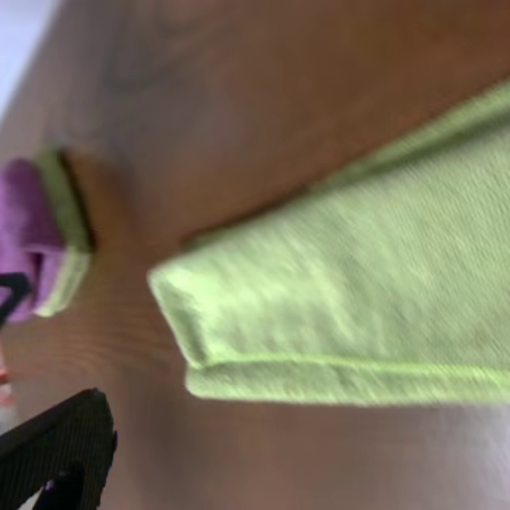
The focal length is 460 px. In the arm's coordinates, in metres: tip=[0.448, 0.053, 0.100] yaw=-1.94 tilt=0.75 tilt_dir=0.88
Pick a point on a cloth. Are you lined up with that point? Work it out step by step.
Cloth: at (471, 269)
Spot straight below the gripper: (500, 311)
Gap right in the image ≈ -0.012 m
Gap up in the image ≈ 0.012 m
Image right, in the arm's axes = (cos(yaw), sin(yaw)) = (cos(-1.94), sin(-1.94)) = (-0.361, -0.933)
Image up, in the arm's axes = (-sin(yaw), cos(yaw)) = (0.933, -0.361)
Move = gap right × image right + gap up × image up = -0.012 × (-0.361, -0.933) + 0.012 × (0.933, -0.361) = (0.016, 0.007) m
Target = tip + move = (0.448, 0.053) + (0.016, 0.007) = (0.464, 0.060) m
Length of the move = √(0.016² + 0.007²) = 0.017 m
Lined up (within 0.02 m)? 0.017 < 0.02, so yes
